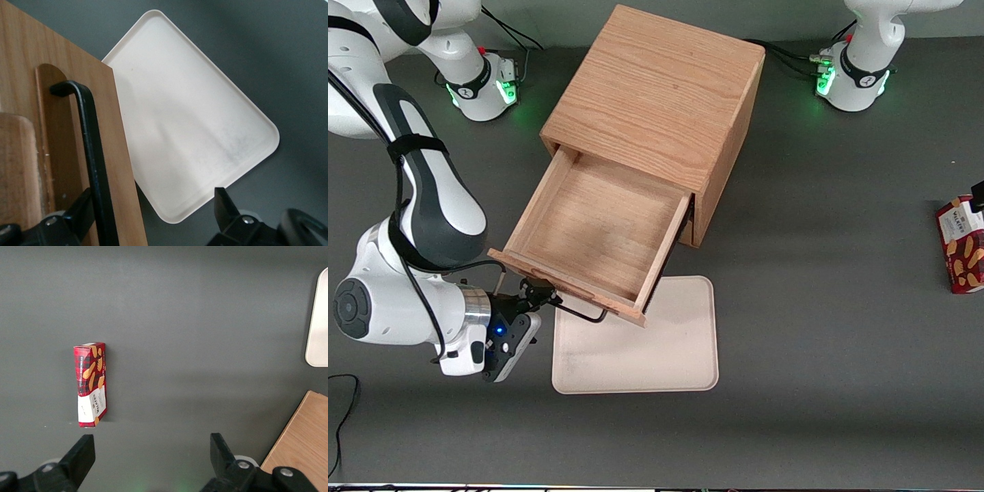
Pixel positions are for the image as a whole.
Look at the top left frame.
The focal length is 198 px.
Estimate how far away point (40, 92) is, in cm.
15.5
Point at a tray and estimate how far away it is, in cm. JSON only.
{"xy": [194, 139], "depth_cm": 38.0}
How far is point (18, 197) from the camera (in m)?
0.123
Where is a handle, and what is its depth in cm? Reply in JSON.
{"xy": [94, 163], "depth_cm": 13.9}
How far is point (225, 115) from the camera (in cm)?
36.3
